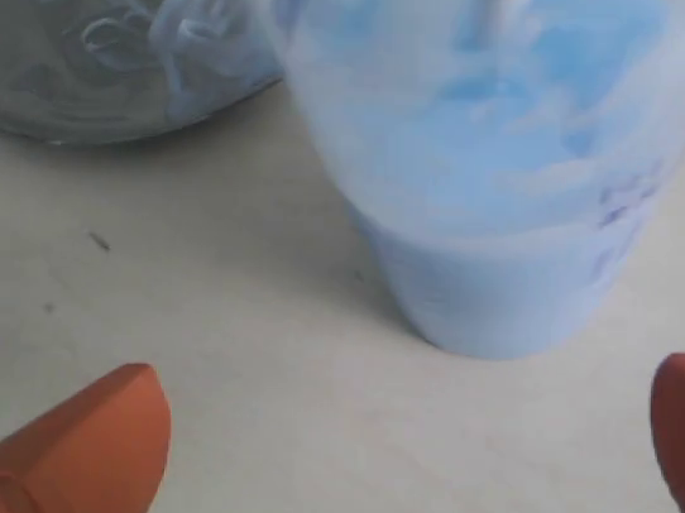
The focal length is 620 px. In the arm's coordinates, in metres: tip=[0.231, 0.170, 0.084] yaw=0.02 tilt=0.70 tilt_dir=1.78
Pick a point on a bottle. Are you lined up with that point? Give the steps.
Bottle: pixel (506, 181)
Spot straight below the gripper: (446, 425)
Error right in the picture: about 0.019 m
Error up in the picture: about 0.033 m
Picture right, in the arm's axes = (cos(yaw), sin(yaw)) = (cos(0.02), sin(0.02)) = (1.000, 0.020)
Picture up, in the arm's axes = (-sin(yaw), cos(yaw)) = (-0.020, 1.000)
Move = error right * picture right + error up * picture up = 0.019 * (1.000, 0.020) + 0.033 * (-0.020, 1.000) = (0.018, 0.033) m
Goal = tip + move = (0.231, 0.170) + (0.018, 0.033) = (0.249, 0.203) m
Length of the move = sqrt(0.018^2 + 0.033^2) = 0.038 m
Lined up (within 0.02 m)? 0.038 >= 0.02, so no
